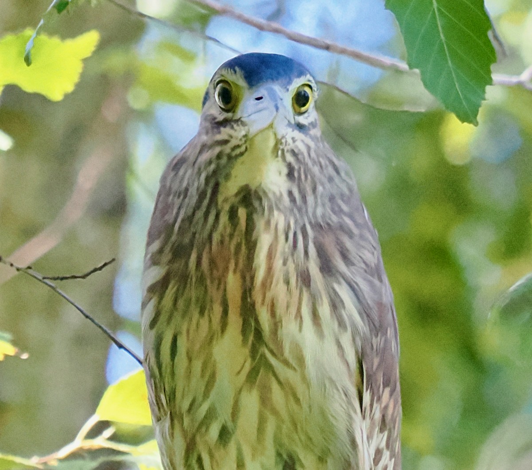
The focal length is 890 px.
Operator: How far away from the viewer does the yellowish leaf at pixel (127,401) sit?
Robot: Depth: 0.403 m.
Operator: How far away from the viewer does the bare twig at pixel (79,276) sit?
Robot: Depth: 0.392 m.
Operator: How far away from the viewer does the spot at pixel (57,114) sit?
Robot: Depth: 0.537 m.
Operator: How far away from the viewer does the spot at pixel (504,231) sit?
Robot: Depth: 0.509 m.
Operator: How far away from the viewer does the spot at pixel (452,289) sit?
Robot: Depth: 0.503 m.
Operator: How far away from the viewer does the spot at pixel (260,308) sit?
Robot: Depth: 0.312 m.
